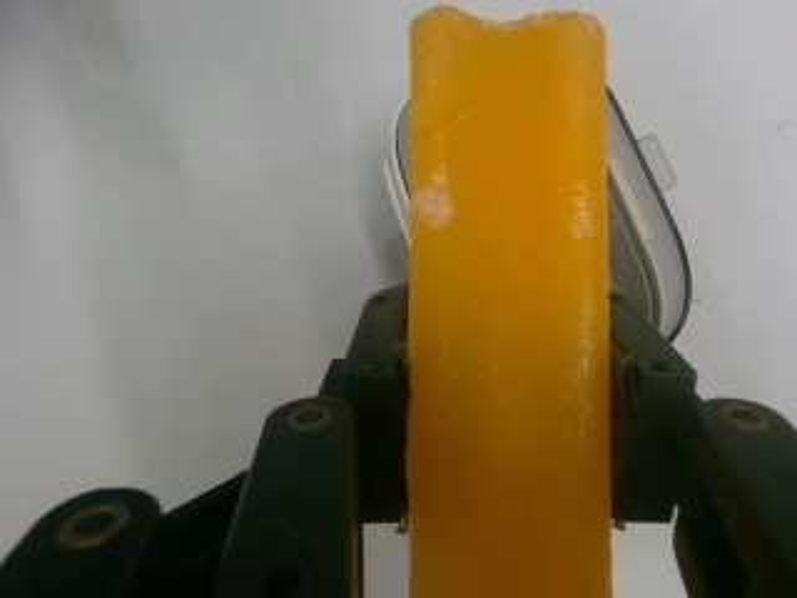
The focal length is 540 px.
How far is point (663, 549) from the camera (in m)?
0.214
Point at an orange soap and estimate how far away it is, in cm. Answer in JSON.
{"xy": [506, 300], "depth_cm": 7.9}
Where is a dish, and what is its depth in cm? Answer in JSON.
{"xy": [658, 235], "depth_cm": 18.5}
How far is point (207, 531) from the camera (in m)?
0.065
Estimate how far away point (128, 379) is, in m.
0.218
